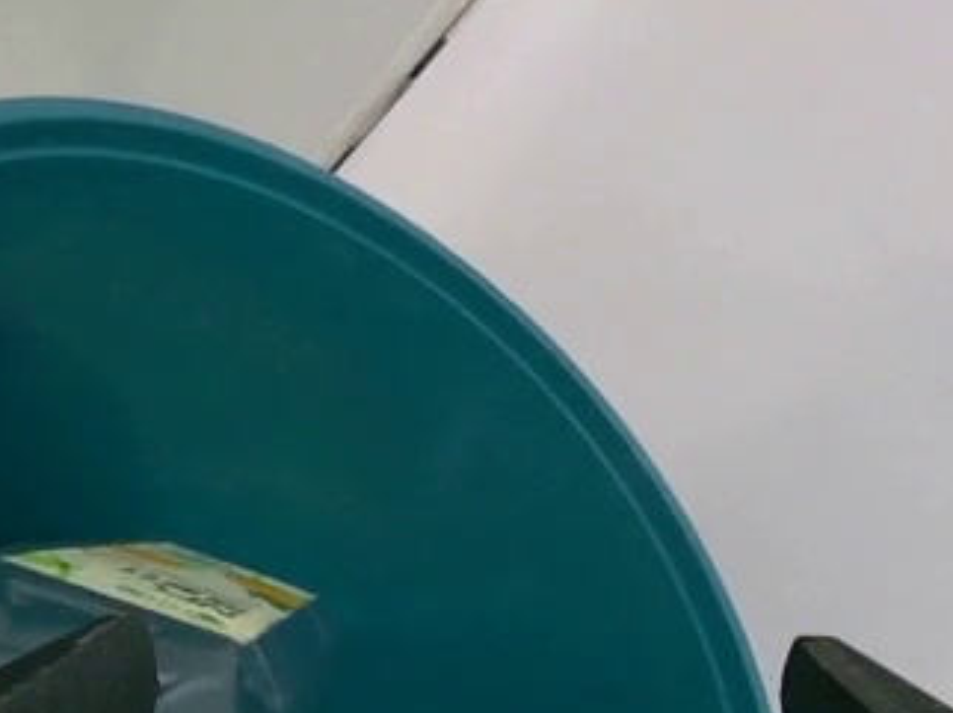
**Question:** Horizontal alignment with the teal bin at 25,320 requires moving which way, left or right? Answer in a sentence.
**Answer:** To grasp the teal bin at 25,320, the jaws have to slide left.

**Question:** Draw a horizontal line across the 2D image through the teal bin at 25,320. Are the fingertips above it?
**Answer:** No.

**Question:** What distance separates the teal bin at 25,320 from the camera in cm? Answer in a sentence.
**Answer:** The teal bin at 25,320 lies at roughly 27.4cm from the camera.

